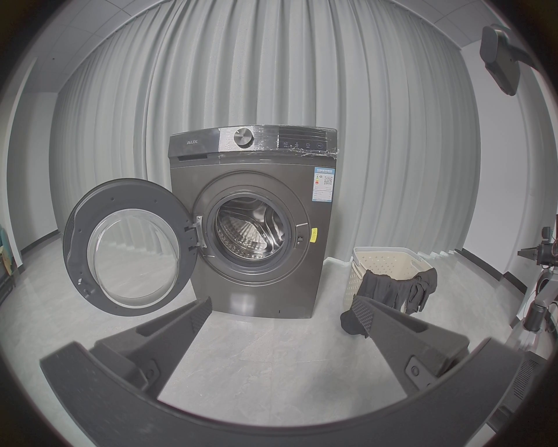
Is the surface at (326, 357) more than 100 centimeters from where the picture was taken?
No.
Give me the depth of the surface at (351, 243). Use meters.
About 1.103 meters.
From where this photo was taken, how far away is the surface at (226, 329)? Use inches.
About 23.8 inches.
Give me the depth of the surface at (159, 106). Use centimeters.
About 77.7 centimeters.
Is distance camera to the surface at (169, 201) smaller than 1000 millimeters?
Yes.
